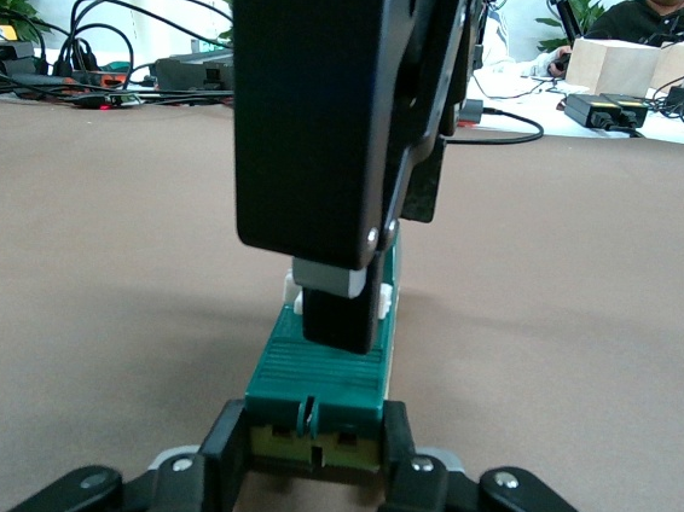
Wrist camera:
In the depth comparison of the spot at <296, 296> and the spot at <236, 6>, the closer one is the spot at <236, 6>.
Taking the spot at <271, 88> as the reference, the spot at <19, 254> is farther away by 177 millimetres.
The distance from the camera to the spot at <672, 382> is 190 millimetres.
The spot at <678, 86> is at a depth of 740 millimetres.
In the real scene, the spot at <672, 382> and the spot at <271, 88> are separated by 198 millimetres, point to point.
